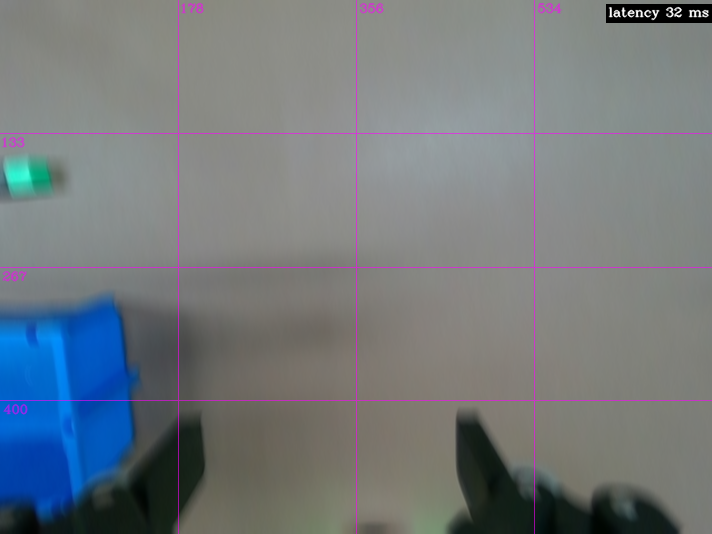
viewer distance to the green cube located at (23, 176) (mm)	577
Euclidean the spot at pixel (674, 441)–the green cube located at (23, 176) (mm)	1004
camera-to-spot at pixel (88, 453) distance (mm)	557
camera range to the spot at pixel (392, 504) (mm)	683
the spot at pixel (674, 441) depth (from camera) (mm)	638
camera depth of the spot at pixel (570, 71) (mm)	553
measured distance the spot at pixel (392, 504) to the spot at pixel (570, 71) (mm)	682
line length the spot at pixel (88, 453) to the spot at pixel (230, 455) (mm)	204
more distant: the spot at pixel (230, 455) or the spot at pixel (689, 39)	spot at pixel (230, 455)
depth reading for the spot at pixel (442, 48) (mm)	557
